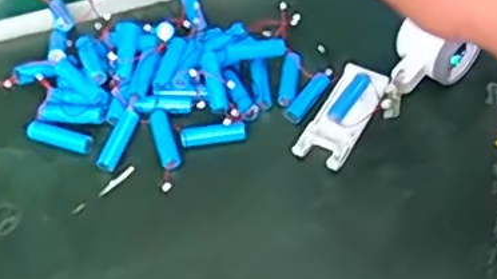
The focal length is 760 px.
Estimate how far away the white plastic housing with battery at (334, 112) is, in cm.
61.9
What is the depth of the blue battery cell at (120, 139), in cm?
59.9
